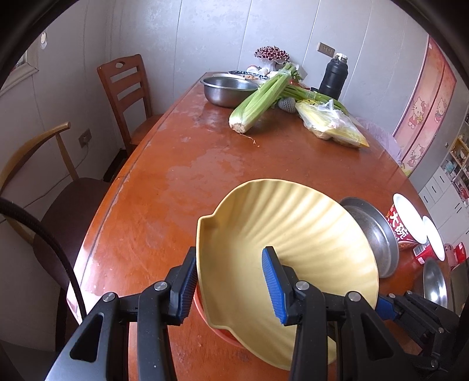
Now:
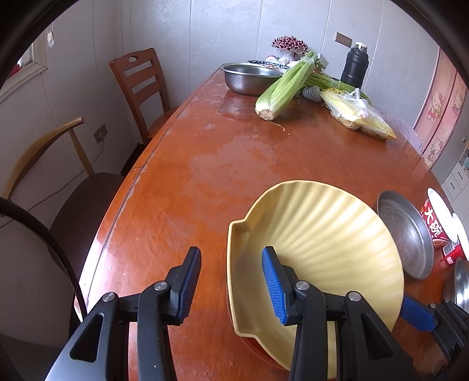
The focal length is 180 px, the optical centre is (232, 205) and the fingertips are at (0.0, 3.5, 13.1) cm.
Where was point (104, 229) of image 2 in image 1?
[92, 231]
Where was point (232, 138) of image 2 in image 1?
[205, 151]
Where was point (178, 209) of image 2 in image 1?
[155, 214]
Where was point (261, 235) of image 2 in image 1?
[229, 231]
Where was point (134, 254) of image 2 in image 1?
[118, 252]
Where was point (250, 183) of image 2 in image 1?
[217, 192]
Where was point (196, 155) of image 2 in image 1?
[172, 167]
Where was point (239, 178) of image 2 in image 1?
[208, 188]
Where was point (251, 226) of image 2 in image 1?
[220, 222]
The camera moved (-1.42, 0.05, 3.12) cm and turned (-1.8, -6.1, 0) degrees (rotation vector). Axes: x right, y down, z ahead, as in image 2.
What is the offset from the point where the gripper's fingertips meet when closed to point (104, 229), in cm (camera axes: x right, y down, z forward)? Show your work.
Match in image 1: (92, 231)
Lens distortion: too large to triangulate
Estimated depth ≈ 15.1 cm
Right of the camera ≈ -13.3 cm
Down from the camera ≈ 2.6 cm
Offset = (right, down, depth) − fingertips = (-13.3, 2.6, 15.1) − (0.0, 3.5, 13.1) = (-13.3, -0.9, 2.0) cm
Between the fingers? no
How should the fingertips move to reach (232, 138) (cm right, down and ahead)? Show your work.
Match in image 1: (205, 151)
Lens distortion: small
Without the rotation = (205, 151) rotated by (1.8, 6.1, 0) degrees = (224, 145)
Parallax in x = 224 − 232 = -8 px, too small to triangulate
Estimated depth ≈ 25.5 cm
Right of the camera ≈ -0.1 cm
Down from the camera ≈ -9.8 cm
Offset = (right, down, depth) − fingertips = (-0.1, -9.8, 25.5) − (0.0, 3.5, 13.1) = (-0.1, -13.3, 12.4) cm
Between the fingers? no
